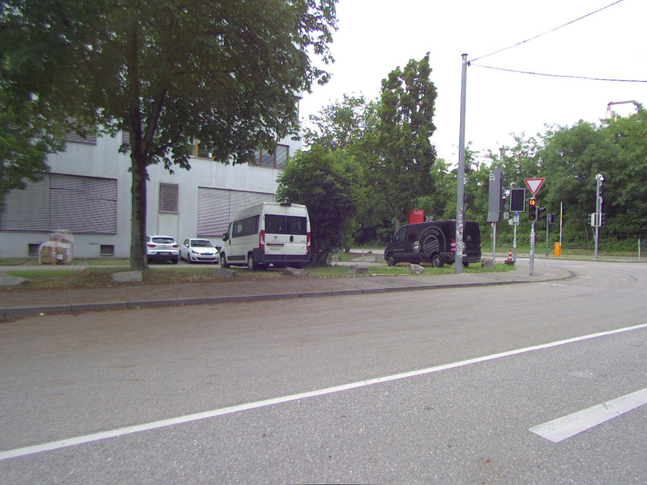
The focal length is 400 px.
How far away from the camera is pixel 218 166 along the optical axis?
29.3 meters

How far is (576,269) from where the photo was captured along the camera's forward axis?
63.2 feet

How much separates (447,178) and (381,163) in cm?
3434

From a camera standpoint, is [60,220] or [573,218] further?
[573,218]

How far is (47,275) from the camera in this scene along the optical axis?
11.2 meters

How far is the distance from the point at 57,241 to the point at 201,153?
17.0m

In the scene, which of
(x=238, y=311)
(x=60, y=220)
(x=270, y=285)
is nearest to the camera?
(x=238, y=311)

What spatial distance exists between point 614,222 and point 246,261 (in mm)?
37971

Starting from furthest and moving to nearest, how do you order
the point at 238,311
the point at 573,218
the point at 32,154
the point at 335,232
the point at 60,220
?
the point at 573,218
the point at 60,220
the point at 32,154
the point at 335,232
the point at 238,311

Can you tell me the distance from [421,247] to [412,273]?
5377 mm

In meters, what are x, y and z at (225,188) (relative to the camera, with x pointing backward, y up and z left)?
(-29.70, 3.85, 7.18)

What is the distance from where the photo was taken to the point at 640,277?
15.6 m

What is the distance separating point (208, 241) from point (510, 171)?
40.9 m

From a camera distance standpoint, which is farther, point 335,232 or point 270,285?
point 335,232

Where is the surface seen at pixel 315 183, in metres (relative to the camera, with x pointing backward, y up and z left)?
(-17.76, 2.53, 0.35)

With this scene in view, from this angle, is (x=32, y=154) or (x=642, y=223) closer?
(x=32, y=154)

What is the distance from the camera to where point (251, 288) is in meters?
10.4

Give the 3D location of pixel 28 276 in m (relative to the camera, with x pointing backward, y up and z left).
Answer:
(-10.64, -0.86, 7.68)

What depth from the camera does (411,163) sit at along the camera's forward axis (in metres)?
26.3

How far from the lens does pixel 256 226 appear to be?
14.1 m

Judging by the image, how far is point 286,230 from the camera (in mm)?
14700

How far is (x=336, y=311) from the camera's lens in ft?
27.2

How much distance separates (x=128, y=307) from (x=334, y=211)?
11.0m
